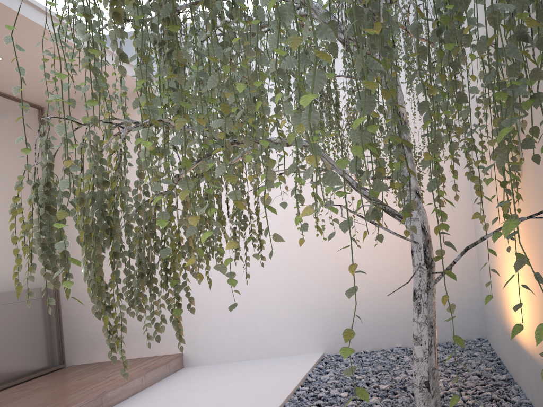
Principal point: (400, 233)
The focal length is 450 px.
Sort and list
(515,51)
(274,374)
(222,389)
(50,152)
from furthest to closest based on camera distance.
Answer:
(274,374)
(222,389)
(50,152)
(515,51)

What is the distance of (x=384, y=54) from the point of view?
29.3 inches

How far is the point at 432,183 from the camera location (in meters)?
0.94

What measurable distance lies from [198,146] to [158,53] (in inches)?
131

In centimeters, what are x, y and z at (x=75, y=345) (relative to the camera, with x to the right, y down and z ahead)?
(-300, 105, 418)

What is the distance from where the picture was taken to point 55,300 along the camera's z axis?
13.6ft

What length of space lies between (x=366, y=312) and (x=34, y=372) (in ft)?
9.51

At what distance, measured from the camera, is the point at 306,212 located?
0.67 meters

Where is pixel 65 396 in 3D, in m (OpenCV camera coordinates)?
(-2.26, 1.12, 3.07)

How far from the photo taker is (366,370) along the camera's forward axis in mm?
3418

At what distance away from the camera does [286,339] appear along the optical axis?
4092mm

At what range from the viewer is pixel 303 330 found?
409cm

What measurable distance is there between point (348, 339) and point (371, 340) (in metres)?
3.28

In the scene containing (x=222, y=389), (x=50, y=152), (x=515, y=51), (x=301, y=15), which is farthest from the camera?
(x=222, y=389)

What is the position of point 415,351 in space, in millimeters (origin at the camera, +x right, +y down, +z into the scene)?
(79, 439, 1664)

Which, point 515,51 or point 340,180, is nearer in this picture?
point 340,180

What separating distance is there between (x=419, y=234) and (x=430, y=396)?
594 mm

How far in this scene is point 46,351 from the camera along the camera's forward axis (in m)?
4.00

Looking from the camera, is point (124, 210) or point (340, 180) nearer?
point (340, 180)

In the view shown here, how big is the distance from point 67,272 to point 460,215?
3.12m

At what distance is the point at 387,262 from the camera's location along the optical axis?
160 inches

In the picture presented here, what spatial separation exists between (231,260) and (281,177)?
0.98 feet

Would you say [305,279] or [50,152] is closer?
[50,152]
